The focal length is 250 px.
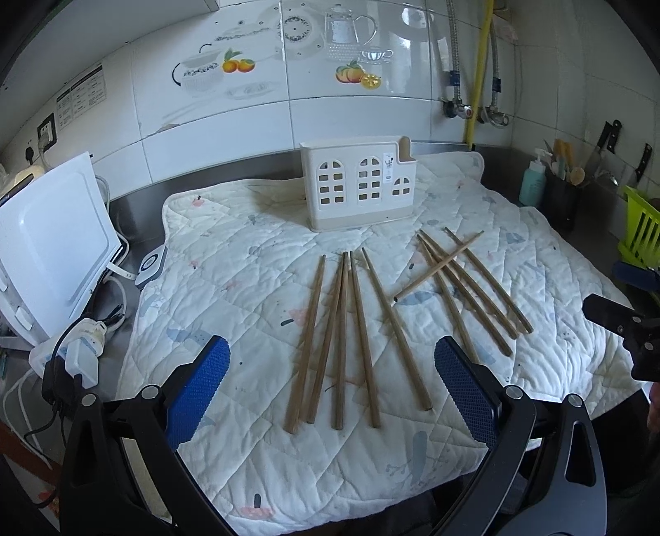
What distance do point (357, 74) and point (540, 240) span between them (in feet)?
1.629

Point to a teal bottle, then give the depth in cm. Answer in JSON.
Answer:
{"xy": [532, 182], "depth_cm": 47.3}

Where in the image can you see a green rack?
[641,231]

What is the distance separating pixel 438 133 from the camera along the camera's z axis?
0.534 meters

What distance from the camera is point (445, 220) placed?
431 mm

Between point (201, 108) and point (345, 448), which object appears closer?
point (345, 448)

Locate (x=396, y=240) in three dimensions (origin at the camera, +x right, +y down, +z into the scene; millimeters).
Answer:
(99, -40, 385)

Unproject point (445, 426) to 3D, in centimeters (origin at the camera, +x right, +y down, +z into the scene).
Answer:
(9.2, 13.1, 16.3)

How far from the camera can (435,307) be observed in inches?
10.64

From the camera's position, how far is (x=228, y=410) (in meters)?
0.185

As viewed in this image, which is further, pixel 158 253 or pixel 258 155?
pixel 258 155

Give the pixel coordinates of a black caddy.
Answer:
(560, 198)

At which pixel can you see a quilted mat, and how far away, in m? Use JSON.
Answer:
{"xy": [231, 255], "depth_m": 0.379}

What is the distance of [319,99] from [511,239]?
45.8 cm

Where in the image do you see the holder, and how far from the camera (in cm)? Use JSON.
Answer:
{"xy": [357, 187], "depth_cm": 38.9}

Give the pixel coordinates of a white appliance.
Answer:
(54, 242)

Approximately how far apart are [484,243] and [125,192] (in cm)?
75.0

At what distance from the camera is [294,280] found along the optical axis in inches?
12.74

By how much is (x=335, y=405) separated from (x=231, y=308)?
171mm

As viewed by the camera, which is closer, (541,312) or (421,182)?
(541,312)

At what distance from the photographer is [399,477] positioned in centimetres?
13.6

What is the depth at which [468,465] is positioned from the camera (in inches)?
5.17

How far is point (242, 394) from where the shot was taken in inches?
7.83
